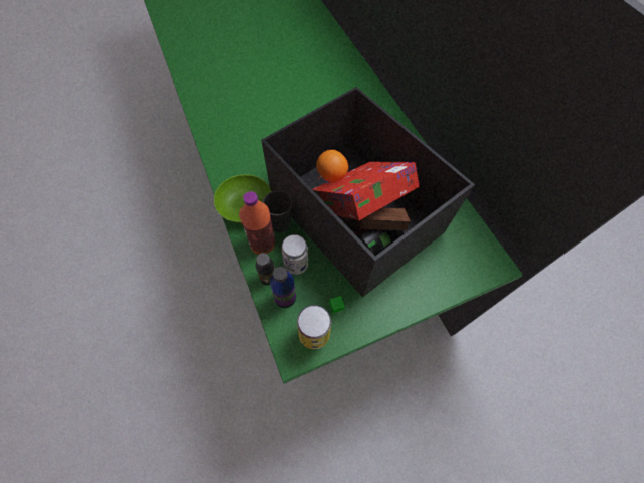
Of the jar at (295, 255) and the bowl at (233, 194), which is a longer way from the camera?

bowl

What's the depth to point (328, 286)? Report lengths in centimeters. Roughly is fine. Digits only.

94

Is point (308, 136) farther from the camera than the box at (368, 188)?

yes

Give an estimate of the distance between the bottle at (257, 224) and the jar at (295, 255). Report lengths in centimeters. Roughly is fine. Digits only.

11

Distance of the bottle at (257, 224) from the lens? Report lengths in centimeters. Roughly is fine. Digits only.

85

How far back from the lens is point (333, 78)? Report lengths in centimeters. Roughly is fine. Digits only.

130

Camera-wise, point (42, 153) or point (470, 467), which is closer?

point (470, 467)

